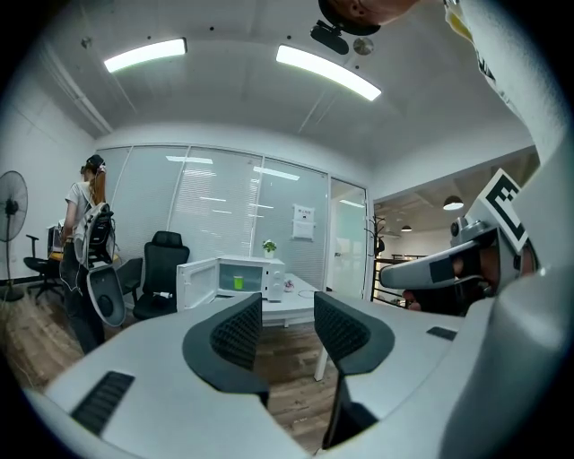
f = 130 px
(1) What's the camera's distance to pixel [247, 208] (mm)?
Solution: 1801 millimetres or so.
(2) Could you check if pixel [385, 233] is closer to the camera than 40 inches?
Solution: No
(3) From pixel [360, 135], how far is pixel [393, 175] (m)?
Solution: Straight line: 1.219 metres.
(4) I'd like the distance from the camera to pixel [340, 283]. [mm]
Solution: Looks like 2187 millimetres.
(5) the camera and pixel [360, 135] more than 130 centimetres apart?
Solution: Yes
